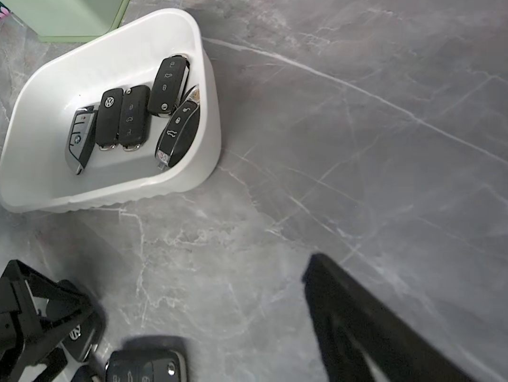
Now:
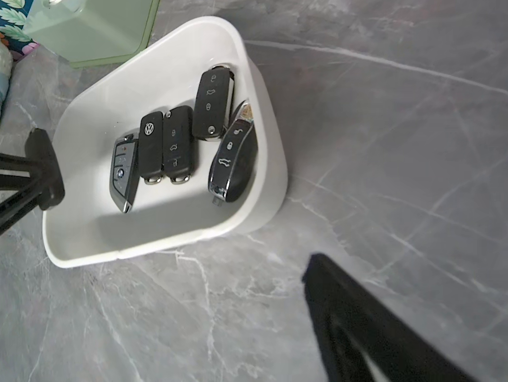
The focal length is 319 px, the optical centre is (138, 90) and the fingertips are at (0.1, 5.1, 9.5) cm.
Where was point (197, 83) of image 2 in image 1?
[157, 67]
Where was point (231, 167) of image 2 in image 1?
[176, 137]
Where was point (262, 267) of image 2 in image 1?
[190, 221]
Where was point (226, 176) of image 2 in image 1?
[171, 145]
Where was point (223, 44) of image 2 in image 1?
[184, 35]
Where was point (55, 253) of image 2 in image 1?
[7, 199]
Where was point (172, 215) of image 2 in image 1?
[120, 176]
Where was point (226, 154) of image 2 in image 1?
[173, 127]
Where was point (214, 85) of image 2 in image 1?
[172, 70]
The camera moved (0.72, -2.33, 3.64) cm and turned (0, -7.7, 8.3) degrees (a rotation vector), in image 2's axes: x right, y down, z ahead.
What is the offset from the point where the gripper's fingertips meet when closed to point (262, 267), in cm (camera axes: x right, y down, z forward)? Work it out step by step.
In image 1: (190, 221)
Lens distortion: small
With the camera's turn undone = (190, 221) rotated by (0, 7.7, -8.3) degrees = (254, 213)
Disparity in y = 213 - 267 = -54 px
Pixels from centre = 213 - 90 = 123 px
Depth = (focal length * move down - pixels from centre * move ahead) / disparity = (319 * (-2.33) - 123 * 3.64) / (-54) = (-743.27 - 447.72) / (-54) = -1190.99 / (-54) = 22.1 cm
Right of the camera: about 8.5 cm
Down from the camera: about 11.4 cm
Offset = (right, down, depth) - fingertips = (8.5, 11.4, 22.1) - (0.1, 5.1, 9.5) = (8.4, 6.3, 12.6) cm
Between the fingers? no
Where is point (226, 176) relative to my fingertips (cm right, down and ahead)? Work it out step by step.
In image 1: (171, 145)
Lens distortion: small
With the camera's turn undone = (171, 145) rotated by (0, 7.7, -8.3) degrees = (223, 138)
Disparity in y = 138 - 176 = -38 px
Pixels from centre = 138 - 90 = 48 px
Depth = (focal length * move down - pixels from centre * move ahead) / disparity = (319 * (-2.33) - 48 * 3.64) / (-38) = (-743.27 - 174.72) / (-38) = -917.99 / (-38) = 24.2 cm
Right of the camera: about 6.6 cm
Down from the camera: about 6.0 cm
Offset = (right, down, depth) - fingertips = (6.6, 6.0, 24.2) - (0.1, 5.1, 9.5) = (6.5, 0.9, 14.7) cm
Between the fingers? no
